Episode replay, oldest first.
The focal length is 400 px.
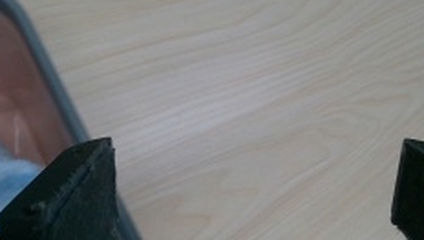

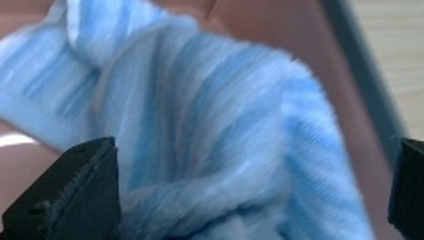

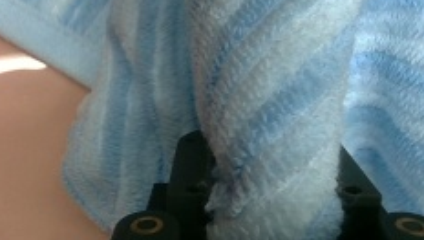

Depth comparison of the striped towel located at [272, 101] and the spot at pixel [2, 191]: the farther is the spot at pixel [2, 191].
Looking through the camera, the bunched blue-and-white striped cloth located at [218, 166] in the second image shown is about 4.9 in away.
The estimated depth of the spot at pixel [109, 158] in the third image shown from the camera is 4.5 in.
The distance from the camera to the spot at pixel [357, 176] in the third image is 3.2 in.
